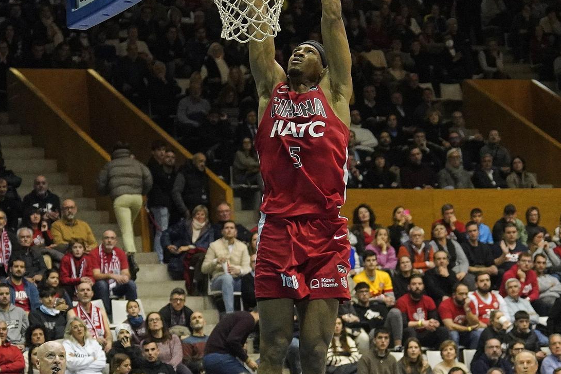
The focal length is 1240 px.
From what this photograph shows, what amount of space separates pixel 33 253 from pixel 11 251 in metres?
0.27

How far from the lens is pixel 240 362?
42.7 ft

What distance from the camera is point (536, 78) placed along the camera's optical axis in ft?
79.1

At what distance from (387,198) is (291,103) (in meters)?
12.1

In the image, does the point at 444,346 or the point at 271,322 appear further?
the point at 444,346

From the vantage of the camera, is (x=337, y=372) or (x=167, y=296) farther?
(x=167, y=296)

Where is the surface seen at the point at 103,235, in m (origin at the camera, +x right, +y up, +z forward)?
(-2.15, -0.59, 15.21)

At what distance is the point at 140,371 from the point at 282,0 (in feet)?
19.6

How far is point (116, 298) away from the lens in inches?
594

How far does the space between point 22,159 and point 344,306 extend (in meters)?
6.48

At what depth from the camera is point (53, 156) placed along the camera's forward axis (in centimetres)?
1897

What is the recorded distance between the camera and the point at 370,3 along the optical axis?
76.0 feet

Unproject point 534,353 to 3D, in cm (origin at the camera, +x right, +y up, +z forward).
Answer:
(284, -186, 1380)

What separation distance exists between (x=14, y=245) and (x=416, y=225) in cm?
628

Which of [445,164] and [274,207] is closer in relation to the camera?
[274,207]

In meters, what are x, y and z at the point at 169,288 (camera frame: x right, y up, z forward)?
(-1.46, -1.33, 16.40)

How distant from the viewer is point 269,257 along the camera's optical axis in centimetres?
595

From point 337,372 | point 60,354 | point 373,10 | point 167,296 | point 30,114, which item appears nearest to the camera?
point 60,354

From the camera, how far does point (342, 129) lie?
20.2 feet

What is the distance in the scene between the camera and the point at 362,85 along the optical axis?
2079cm

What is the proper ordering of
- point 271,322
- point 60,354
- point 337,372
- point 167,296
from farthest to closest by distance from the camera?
point 167,296 > point 337,372 > point 60,354 > point 271,322

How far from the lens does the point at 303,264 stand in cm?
594

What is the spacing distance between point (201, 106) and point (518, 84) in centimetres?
721
